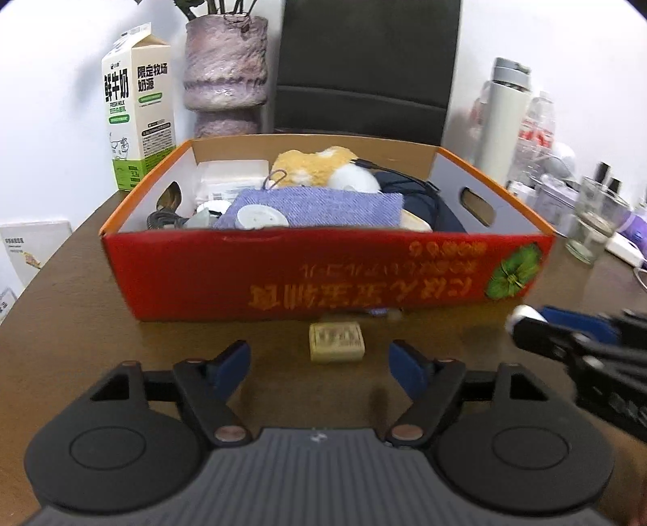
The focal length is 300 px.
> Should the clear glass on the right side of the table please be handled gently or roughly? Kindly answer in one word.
Gently
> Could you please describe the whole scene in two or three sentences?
An open red cardboard box filled with assorted items, including a folded bluish-purple cloth and something yellow and white, sits on a brown table with a small pale yellow block in front of it. Around it are a carton, a textured vase, a white bottle with a grey lid and a clear glass holding some dark-capped items. A black gripper with blue-lined fingertips is in the foreground, and part of another black device with blue parts is at the right.
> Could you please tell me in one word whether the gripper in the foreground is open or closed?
Open
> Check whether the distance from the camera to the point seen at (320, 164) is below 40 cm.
Yes.
